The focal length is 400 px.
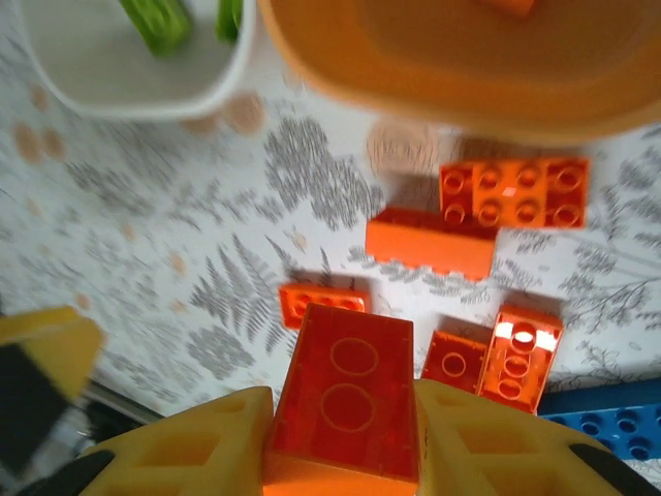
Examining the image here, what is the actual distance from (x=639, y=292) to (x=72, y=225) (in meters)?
0.444

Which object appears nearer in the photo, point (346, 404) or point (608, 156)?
point (346, 404)

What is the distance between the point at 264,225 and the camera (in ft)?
0.918

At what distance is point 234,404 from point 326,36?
6.44 inches

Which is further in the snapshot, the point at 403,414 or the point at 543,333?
the point at 543,333

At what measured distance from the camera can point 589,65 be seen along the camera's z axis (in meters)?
0.170

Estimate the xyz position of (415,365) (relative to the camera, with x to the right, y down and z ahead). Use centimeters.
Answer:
(5.4, 7.7, 26.3)

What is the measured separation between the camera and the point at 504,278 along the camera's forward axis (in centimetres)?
21.9

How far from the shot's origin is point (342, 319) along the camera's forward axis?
0.339 feet

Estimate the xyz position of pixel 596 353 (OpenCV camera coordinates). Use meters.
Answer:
(0.139, 0.056, 0.211)

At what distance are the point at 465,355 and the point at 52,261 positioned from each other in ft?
1.391

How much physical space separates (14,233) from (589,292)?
1.757 ft

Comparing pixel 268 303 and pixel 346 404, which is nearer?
pixel 346 404

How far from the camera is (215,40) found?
0.244 m

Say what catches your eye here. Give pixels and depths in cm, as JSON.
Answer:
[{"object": "orange brick", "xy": [351, 398], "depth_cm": 8.5}]

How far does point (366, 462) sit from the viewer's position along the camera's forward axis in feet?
0.246

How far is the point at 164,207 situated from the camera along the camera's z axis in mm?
318

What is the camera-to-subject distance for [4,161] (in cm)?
39.9
